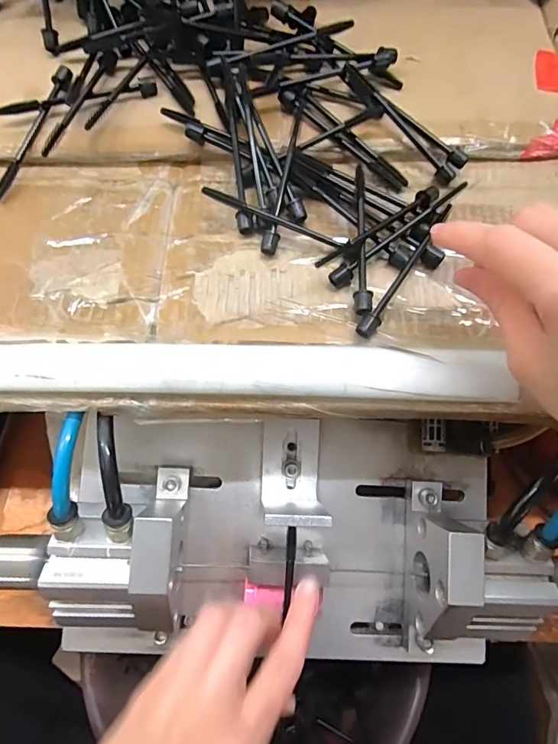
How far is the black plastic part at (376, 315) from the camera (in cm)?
25.2
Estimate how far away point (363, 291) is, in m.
0.253
